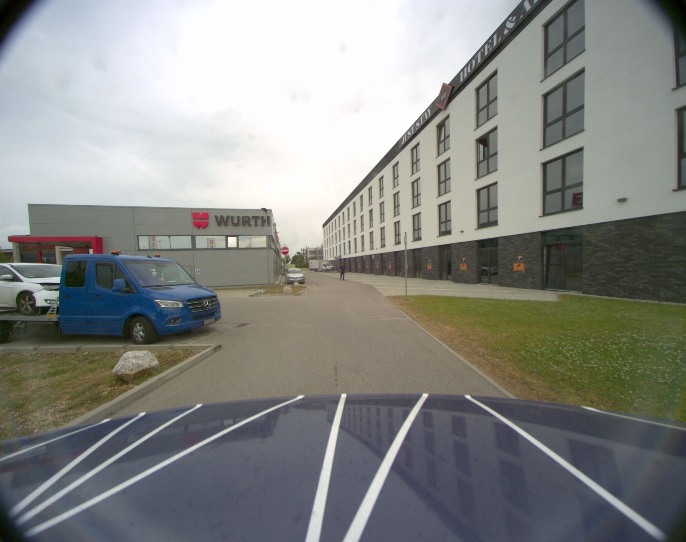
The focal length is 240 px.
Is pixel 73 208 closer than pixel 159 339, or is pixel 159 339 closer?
pixel 159 339

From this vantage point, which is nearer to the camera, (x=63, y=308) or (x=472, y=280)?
(x=63, y=308)

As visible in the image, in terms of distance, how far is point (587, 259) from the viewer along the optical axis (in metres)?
9.91

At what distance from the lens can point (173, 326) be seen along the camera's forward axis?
18.3 feet

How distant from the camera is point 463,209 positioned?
54.7ft

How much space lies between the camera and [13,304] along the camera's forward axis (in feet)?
20.3

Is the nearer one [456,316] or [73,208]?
[456,316]

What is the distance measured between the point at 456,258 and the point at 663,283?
995cm

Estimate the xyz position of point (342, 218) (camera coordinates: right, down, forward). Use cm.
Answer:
(-41, -1178, 5183)

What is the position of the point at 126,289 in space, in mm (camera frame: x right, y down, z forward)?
(-5035, 355, 5568)

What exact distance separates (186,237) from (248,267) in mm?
5346

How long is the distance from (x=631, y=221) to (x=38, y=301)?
1831cm

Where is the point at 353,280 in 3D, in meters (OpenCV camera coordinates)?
(0.92, 0.74, 24.83)

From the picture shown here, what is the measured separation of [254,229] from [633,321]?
21445mm

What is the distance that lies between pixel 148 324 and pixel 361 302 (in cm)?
771

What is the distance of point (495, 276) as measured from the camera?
1475cm

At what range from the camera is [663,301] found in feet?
26.1

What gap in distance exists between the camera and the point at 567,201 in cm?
1084

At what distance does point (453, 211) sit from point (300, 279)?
46.1 ft

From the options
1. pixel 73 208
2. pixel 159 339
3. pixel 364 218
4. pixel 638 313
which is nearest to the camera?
pixel 159 339

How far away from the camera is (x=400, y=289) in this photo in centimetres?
1547

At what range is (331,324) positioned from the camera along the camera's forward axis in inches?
296

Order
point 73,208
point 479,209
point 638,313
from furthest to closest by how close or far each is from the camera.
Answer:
point 73,208 → point 479,209 → point 638,313
